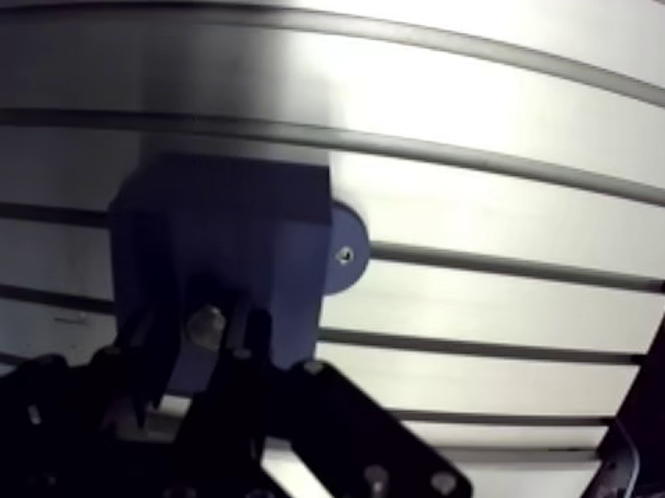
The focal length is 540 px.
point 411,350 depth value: 274 mm.
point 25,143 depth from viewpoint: 221 mm.
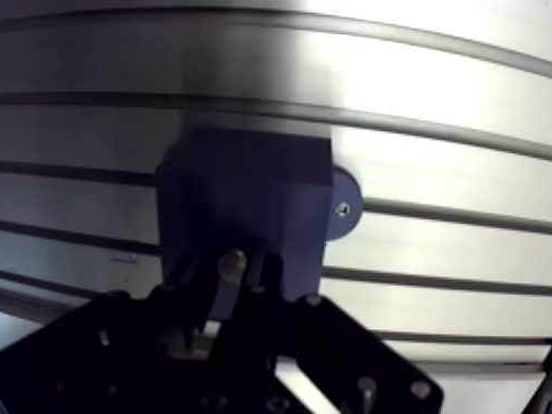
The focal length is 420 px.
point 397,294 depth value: 268 mm.
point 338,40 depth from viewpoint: 206 mm.
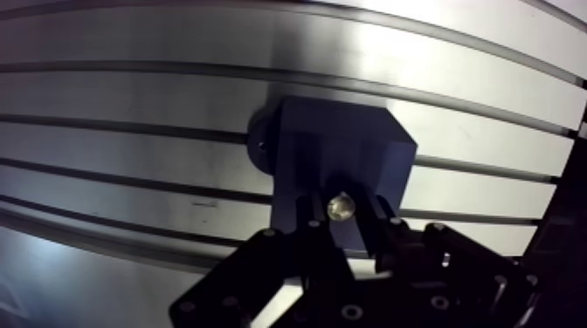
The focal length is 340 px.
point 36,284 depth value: 331 mm.
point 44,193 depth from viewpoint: 279 mm.
